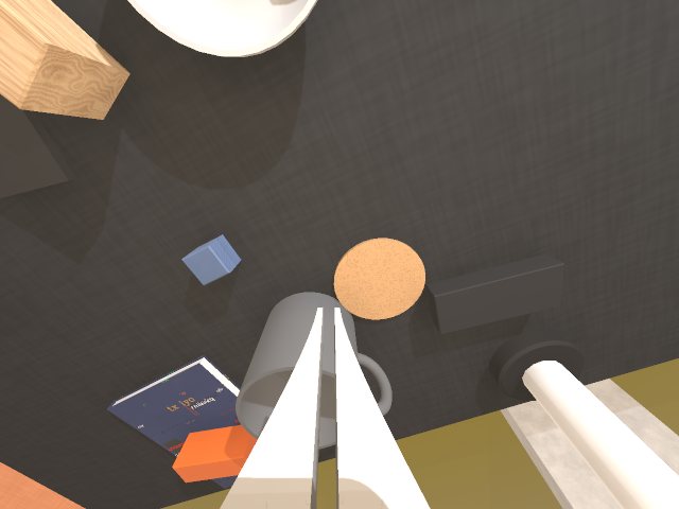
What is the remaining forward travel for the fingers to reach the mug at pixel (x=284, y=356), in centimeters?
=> 4.2 cm
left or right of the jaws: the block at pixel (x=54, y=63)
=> Left
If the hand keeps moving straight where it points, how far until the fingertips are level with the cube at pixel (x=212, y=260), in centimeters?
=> 9.4 cm
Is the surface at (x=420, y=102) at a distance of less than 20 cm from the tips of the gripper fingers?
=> Yep
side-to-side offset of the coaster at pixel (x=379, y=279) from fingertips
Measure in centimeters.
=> 4.6 cm to the right
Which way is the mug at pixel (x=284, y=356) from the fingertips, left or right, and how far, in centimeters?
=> 3.1 cm to the left
